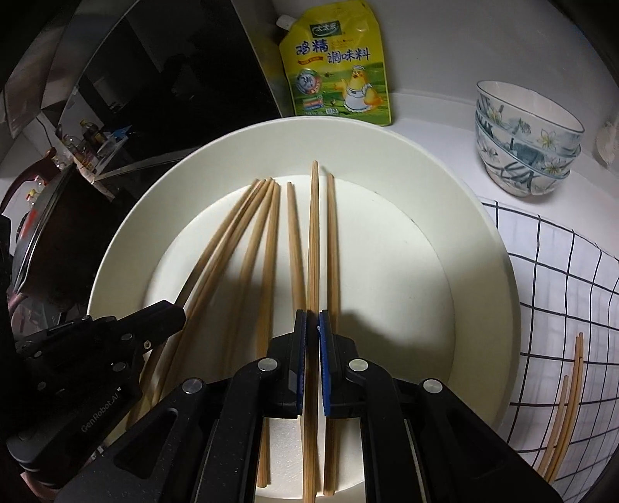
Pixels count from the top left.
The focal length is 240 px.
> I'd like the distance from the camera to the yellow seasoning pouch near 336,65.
About 20.9 centimetres from the camera.
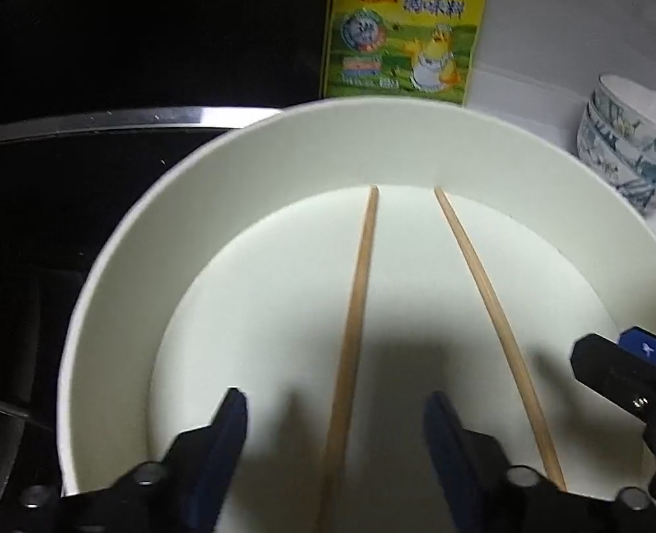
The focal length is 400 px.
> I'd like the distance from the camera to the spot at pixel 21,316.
About 14.8 centimetres from the camera.
